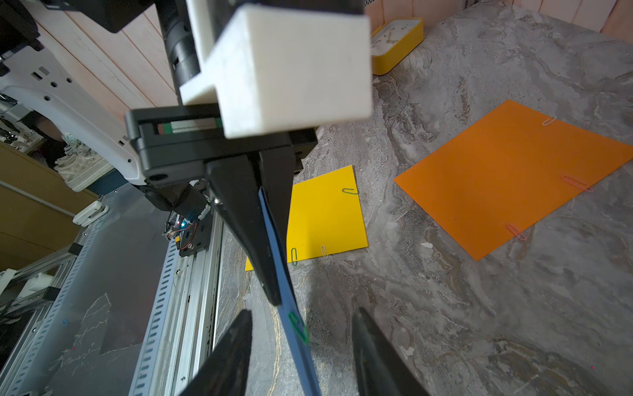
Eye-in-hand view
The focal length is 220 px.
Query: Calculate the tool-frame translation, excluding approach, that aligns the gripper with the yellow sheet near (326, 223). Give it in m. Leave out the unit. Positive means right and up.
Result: (+0.035, -0.116)
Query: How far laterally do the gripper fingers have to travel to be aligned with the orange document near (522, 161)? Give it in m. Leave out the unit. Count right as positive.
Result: +0.291
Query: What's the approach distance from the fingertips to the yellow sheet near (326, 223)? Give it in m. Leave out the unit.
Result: 0.249
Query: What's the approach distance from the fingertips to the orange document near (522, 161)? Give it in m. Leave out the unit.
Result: 0.223
